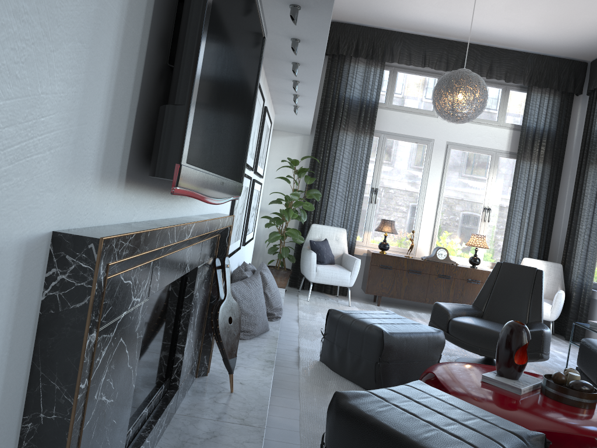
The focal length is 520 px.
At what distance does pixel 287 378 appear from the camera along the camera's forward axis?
9.95 ft

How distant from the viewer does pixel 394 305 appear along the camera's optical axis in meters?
6.25

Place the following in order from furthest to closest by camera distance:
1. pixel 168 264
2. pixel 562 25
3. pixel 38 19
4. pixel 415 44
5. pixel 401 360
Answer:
pixel 415 44
pixel 562 25
pixel 401 360
pixel 168 264
pixel 38 19

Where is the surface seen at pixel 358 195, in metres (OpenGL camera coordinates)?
(0.74, 0.09, -6.33)

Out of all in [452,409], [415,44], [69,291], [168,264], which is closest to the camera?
[69,291]

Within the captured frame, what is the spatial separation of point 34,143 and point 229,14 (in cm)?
77

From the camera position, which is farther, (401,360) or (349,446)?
(401,360)

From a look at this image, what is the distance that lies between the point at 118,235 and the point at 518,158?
20.4 ft

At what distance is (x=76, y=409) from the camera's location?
81cm

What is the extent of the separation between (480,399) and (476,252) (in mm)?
3971

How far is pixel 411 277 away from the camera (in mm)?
5939

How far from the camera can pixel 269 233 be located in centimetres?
643

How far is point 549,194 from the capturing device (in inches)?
248

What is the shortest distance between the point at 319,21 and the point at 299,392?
193cm

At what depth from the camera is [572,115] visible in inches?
253

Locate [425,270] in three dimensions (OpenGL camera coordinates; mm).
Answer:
(1464, -771, -5938)

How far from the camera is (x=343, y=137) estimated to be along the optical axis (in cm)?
632

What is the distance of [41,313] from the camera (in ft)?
2.64

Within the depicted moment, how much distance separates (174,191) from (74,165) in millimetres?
252

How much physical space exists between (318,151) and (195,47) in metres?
5.30

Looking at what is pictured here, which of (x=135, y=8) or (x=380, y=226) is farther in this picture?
(x=380, y=226)

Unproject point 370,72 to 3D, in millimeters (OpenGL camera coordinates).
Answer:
(879, 1594, -6308)

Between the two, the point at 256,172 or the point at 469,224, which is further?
the point at 469,224
